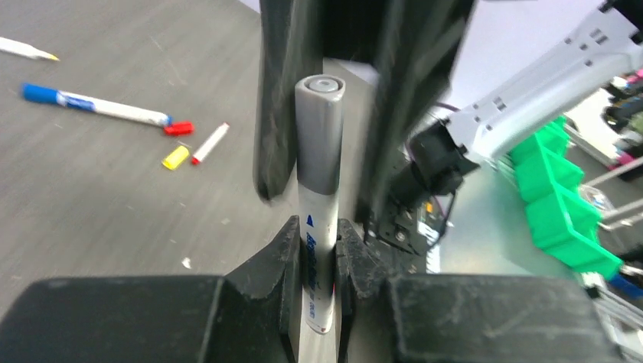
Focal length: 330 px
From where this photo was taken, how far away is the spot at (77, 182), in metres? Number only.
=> 0.328
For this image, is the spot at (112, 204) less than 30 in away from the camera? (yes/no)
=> yes
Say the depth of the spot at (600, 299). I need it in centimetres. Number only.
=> 63.3
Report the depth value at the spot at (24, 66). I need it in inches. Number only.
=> 14.4
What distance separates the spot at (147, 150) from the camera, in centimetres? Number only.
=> 38.1
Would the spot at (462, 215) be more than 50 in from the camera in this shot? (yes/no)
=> no
